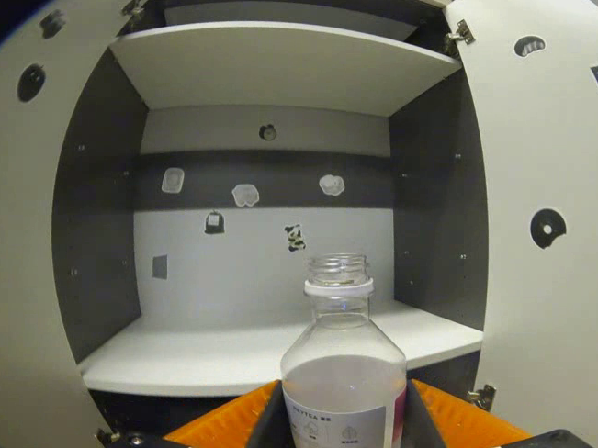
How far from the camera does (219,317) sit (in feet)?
1.501

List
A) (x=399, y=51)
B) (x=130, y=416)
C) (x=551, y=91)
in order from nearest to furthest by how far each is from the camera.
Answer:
(x=551, y=91) < (x=130, y=416) < (x=399, y=51)

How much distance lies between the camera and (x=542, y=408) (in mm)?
150

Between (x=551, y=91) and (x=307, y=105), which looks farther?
(x=307, y=105)

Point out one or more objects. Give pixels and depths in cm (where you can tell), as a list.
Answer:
- open cabinet [273,352]: 29.4 cm
- clear uncapped bottle [344,352]

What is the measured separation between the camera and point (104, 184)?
34.2 centimetres

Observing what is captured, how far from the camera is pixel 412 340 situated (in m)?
0.295

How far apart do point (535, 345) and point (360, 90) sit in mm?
503

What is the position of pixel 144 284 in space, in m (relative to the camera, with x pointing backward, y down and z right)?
(-0.473, 0.113, -0.285)

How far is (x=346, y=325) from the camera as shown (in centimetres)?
11.1

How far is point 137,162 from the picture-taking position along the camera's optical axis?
1.557 feet

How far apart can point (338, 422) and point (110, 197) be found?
427mm

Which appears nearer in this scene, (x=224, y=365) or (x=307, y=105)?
(x=224, y=365)

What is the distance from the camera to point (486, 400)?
233mm

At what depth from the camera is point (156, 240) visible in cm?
48.4

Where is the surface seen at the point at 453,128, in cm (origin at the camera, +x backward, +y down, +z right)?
(-36.4, -16.6, 21.5)

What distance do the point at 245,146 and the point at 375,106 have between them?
263 millimetres

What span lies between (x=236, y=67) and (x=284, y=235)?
13.20 inches
